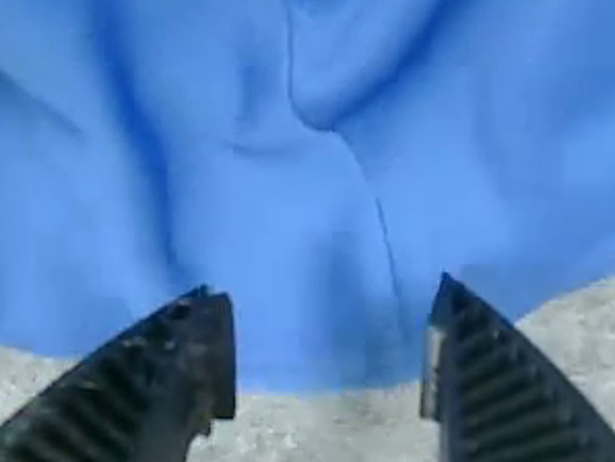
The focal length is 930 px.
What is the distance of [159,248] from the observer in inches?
6.05

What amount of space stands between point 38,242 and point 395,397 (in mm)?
69

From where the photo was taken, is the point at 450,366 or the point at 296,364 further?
the point at 296,364

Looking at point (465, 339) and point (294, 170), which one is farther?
point (294, 170)

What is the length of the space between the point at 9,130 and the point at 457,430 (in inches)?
3.38

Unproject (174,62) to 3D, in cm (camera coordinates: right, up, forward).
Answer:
(-2.1, 2.6, 14.5)

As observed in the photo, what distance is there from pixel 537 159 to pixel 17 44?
0.269ft

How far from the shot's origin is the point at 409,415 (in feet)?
0.569

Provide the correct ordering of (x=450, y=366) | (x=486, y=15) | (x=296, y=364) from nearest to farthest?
(x=450, y=366)
(x=486, y=15)
(x=296, y=364)

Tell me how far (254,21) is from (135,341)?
54mm

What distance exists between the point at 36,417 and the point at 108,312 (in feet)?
0.184

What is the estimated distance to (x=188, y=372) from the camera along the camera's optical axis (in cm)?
12.0

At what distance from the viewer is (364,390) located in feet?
0.556

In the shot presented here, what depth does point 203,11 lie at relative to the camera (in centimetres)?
14.2

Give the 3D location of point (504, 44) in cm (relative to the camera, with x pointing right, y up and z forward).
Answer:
(3.0, 2.8, 14.3)

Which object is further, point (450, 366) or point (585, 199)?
point (585, 199)

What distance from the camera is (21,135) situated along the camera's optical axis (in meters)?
0.148

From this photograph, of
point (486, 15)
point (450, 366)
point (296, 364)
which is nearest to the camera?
point (450, 366)

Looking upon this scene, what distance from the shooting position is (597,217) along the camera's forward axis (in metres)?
0.155

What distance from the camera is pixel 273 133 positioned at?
5.91 inches

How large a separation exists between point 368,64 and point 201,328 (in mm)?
48

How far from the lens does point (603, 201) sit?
6.06 inches

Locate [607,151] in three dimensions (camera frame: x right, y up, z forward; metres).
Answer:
(0.047, 0.013, 0.150)
